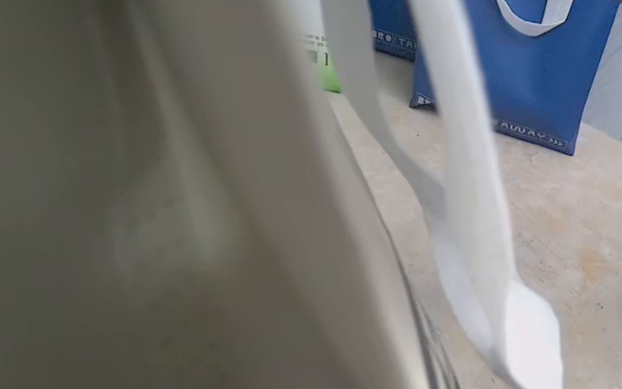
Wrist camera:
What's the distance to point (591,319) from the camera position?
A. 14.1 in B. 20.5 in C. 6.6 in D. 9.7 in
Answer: A.
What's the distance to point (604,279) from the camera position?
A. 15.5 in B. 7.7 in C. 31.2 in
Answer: A.
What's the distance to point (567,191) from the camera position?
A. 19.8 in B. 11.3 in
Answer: A.
